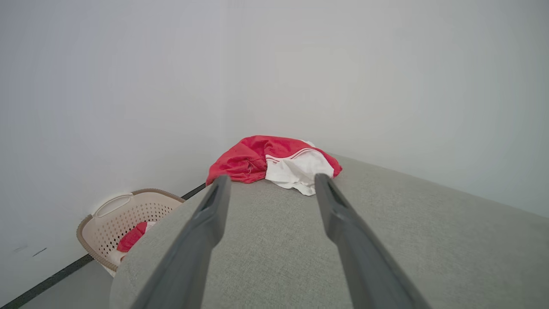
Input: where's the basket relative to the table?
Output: The basket is next to the table, on its left side.
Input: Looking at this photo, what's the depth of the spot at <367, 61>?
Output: Approx. 55.6 centimetres.
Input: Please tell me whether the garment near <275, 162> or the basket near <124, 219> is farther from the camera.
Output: The basket.
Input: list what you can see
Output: table, red and white cloth, laundry basket, walls, floor, two gripper fingers
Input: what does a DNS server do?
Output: translates domain names to IP addresses
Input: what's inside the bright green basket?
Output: The basket is beige rather than green, and it has some red and white cloth in it.
